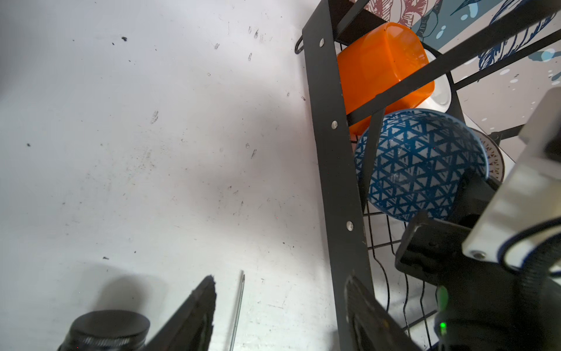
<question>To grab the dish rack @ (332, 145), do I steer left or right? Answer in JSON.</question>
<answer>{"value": "right"}</answer>
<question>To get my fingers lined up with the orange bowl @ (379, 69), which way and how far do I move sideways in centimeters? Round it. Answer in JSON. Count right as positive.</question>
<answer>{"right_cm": 11}</answer>
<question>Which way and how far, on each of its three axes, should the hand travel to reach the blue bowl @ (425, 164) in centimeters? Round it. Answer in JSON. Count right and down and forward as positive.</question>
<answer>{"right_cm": 16, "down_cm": 0, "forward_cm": 13}</answer>
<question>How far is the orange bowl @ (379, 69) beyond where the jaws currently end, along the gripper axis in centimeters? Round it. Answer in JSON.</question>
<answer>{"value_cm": 17}</answer>
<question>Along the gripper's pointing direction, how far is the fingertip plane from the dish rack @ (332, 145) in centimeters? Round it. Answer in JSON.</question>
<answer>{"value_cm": 13}</answer>
